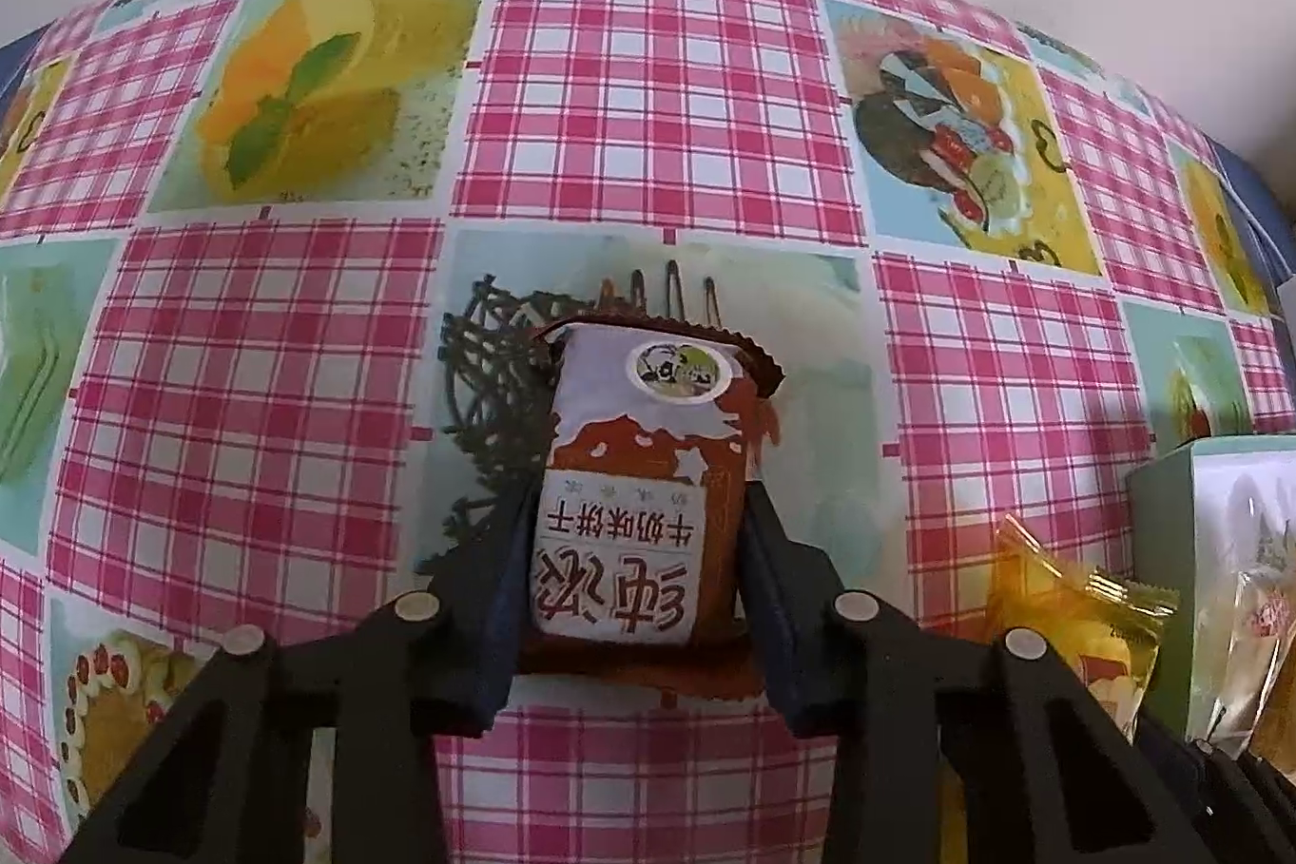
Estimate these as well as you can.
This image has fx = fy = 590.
Quick check: width of the small brown-and-white plastic biscuit packet (cm)? Return JSON. -> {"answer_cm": 3.8}
How far does the tabletop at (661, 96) sit from the small brown-and-white plastic biscuit packet at (644, 486) (cm)? Return JSON. -> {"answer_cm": 12.8}
When you look at this picture and think about how far things are from the camera, which would you say is nearer, the tabletop or the small brown-and-white plastic biscuit packet? Return JSON. -> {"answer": "small brown-and-white plastic biscuit packet"}
